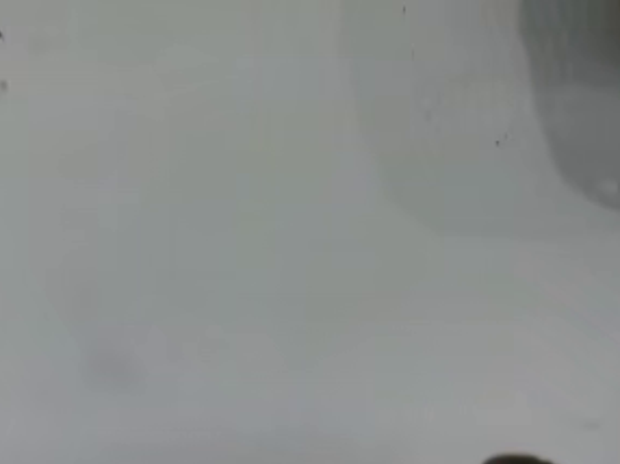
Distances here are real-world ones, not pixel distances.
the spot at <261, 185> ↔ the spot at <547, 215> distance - 10.6 centimetres.
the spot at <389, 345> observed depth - 48.2 centimetres.
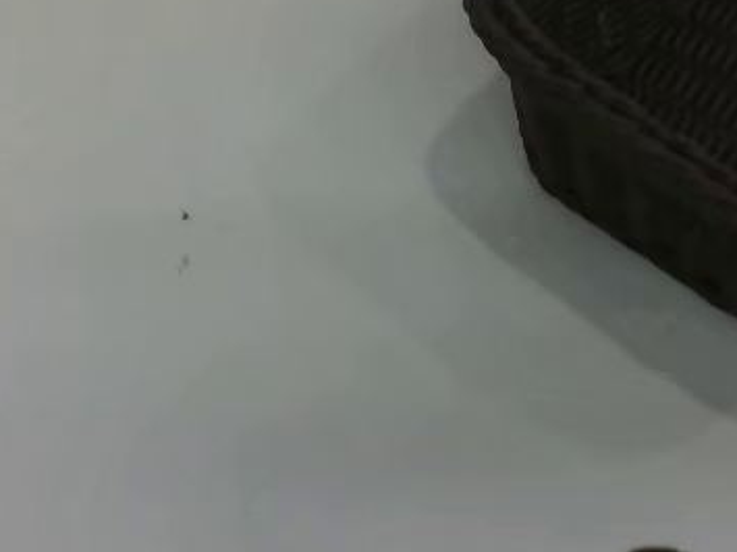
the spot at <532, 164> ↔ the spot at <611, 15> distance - 6.4 centimetres.
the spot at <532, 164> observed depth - 50.0 centimetres.
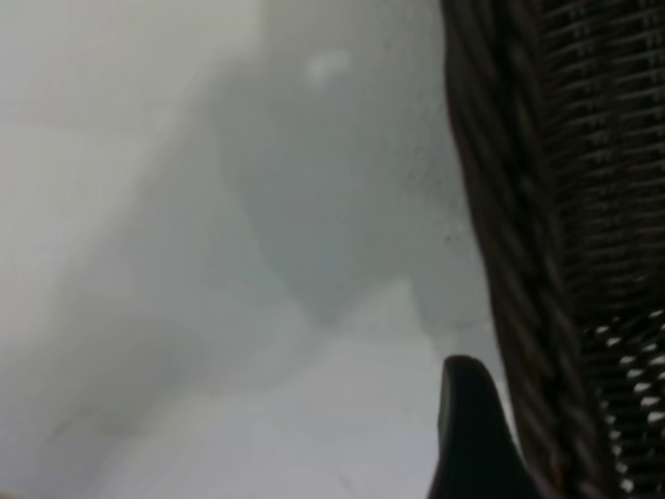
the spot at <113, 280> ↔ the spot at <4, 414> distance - 6.9 centimetres.
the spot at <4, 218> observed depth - 21.5 centimetres.
